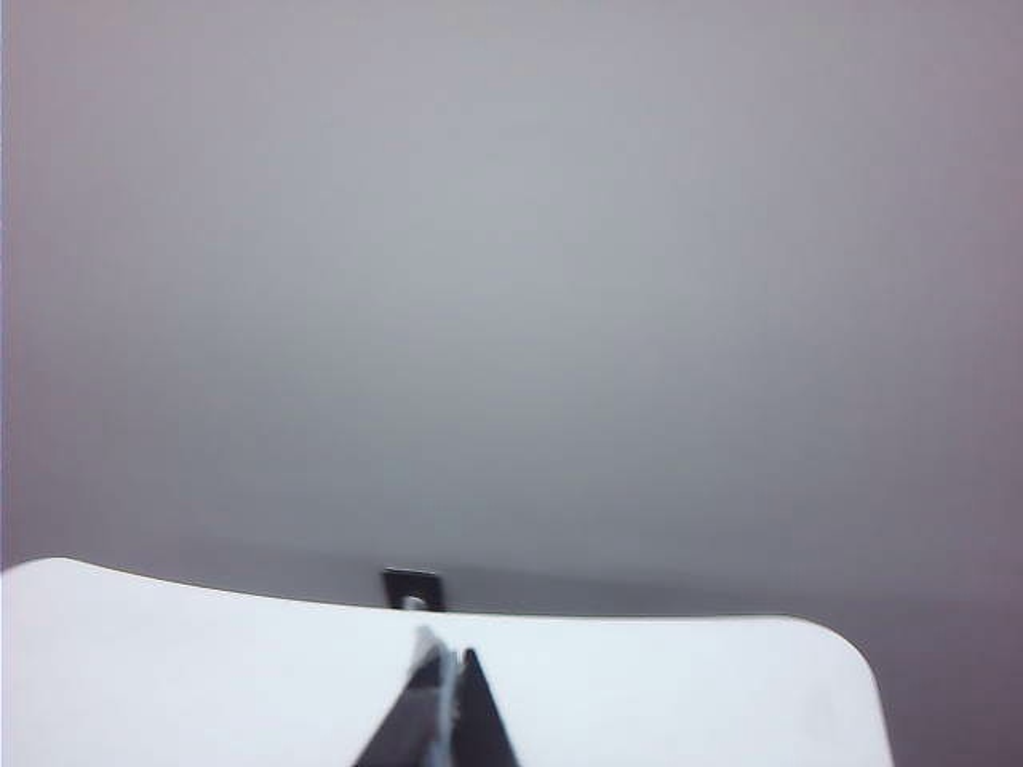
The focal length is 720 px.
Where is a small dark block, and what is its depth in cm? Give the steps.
Pixel: (409, 588)
Edge pixels: (383, 588), (445, 592)
Apparent size = sqrt((445 - 383)**2 + (592 - 588)**2) = 62 px
Actual size ~ 9.2 cm
Depth = focal length * actual size / apparent size = 720 * 9.2 / 62 = 106.8 cm
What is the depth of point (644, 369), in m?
0.79
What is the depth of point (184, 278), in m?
0.91
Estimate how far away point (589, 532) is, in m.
0.90
